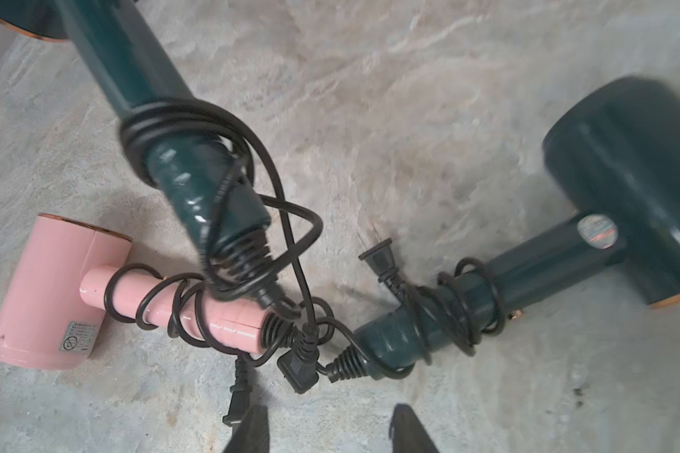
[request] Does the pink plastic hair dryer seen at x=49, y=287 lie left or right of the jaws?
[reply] Left.
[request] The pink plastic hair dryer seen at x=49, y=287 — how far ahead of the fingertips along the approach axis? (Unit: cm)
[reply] Around 16.7 cm.
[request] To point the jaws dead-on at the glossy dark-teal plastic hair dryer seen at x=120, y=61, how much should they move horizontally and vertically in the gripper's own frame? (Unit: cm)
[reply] Left: 8.8 cm, then up: 7.5 cm.
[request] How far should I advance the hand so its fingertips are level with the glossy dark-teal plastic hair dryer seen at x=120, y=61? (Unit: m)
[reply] Around 0.098 m.
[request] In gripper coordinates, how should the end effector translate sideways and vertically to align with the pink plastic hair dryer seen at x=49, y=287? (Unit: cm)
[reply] Left: 22.3 cm, then down: 8.5 cm.
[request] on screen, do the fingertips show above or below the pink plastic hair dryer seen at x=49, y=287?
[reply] Below.
